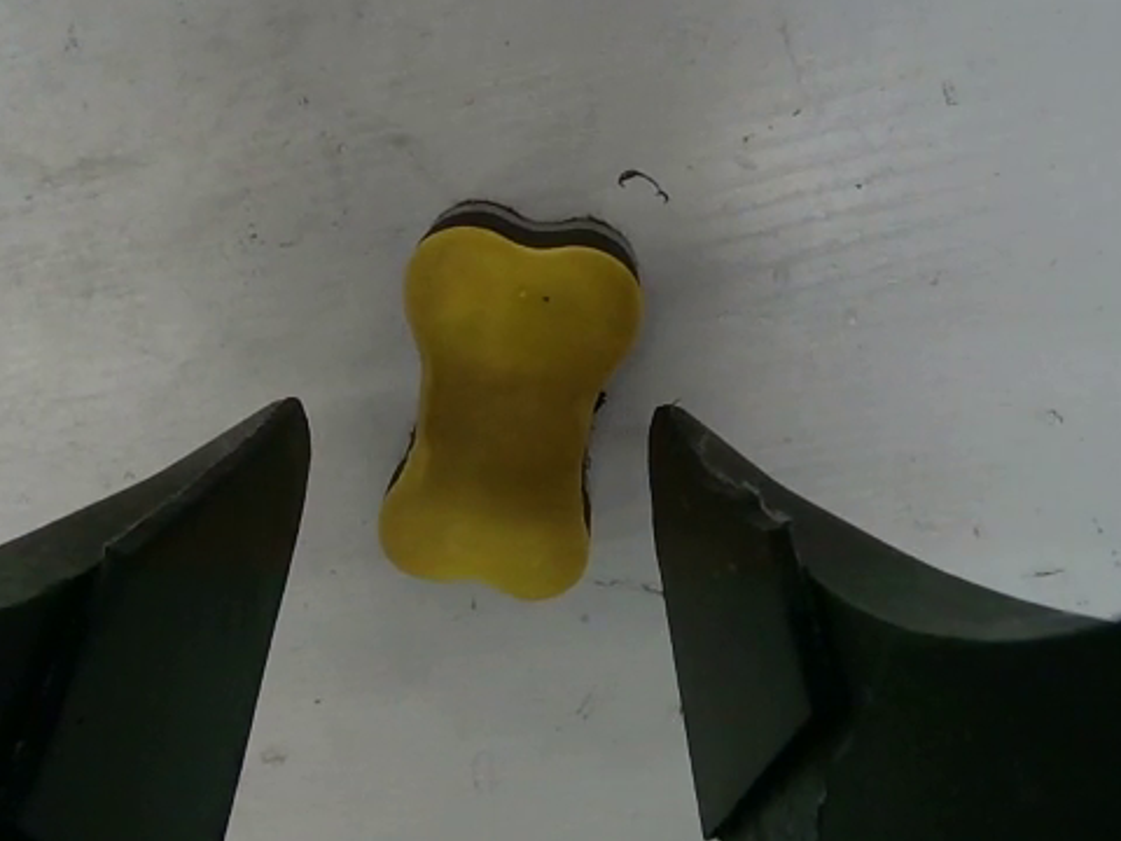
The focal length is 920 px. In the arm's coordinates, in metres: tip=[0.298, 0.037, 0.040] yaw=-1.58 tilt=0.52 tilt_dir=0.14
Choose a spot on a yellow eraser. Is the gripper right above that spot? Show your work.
Yellow eraser: at (521, 307)
Going straight down, the gripper lands at: (483, 401)
Gap right in the image ~ 0.007 m
Gap up in the image ~ 0.018 m
Image right, in the arm's axes = (cos(yaw), sin(yaw)) = (cos(-1.58), sin(-1.58)) = (-0.009, -1.000)
Image up, in the arm's axes = (-sin(yaw), cos(yaw)) = (1.000, -0.009)
Move = gap right * image right + gap up * image up = 0.007 * (-0.009, -1.000) + 0.018 * (1.000, -0.009) = (0.018, -0.007) m
Target = tip + move = (0.298, 0.037) + (0.018, -0.007) = (0.316, 0.030) m
Length of the move = sqrt(0.018**2 + (-0.007)**2) = 0.019 m
Lined up (within 0.02 m)? 0.019 < 0.02, so yes
